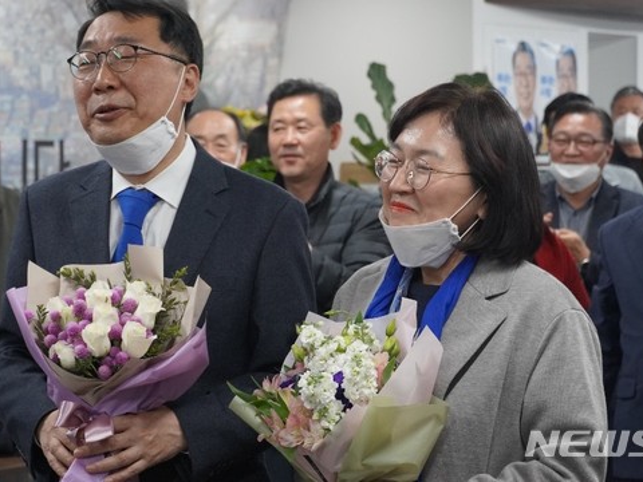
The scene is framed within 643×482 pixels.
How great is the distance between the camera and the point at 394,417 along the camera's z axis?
191cm

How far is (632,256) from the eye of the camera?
409 centimetres

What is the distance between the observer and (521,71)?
7753mm

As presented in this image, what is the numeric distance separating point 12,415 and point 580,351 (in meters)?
1.03

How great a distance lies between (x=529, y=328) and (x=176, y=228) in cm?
70

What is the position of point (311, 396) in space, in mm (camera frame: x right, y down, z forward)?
(-15, 239, 1893)

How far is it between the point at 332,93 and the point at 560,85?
12.1 feet

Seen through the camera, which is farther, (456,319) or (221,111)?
(221,111)

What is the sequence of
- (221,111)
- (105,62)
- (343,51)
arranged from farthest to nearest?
(343,51)
(221,111)
(105,62)

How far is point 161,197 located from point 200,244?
0.13 m

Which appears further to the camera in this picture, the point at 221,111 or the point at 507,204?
the point at 221,111

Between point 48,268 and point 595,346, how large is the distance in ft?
3.32

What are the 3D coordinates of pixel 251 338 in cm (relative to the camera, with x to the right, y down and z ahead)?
(-13, 18, 230)

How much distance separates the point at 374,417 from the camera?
6.18ft

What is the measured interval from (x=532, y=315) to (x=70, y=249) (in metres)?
0.88

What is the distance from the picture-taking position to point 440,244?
2.15 metres

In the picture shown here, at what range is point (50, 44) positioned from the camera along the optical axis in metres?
5.80

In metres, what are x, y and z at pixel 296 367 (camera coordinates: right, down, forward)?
(-0.04, 0.21, 2.00)

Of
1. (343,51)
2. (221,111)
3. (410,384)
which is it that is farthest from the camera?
(343,51)

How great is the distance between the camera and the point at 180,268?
7.46ft

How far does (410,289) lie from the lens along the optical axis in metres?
2.25

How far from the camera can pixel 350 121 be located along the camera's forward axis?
723 cm
